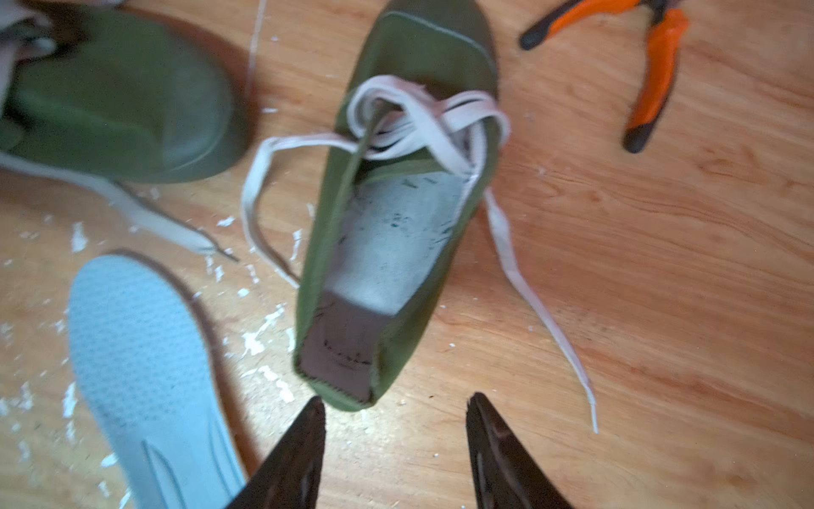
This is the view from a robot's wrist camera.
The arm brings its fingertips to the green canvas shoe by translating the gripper 1.0 cm to the left, 0.4 cm up and 12.1 cm forward.
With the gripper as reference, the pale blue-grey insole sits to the left.
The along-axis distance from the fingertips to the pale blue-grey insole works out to 8.0 cm.
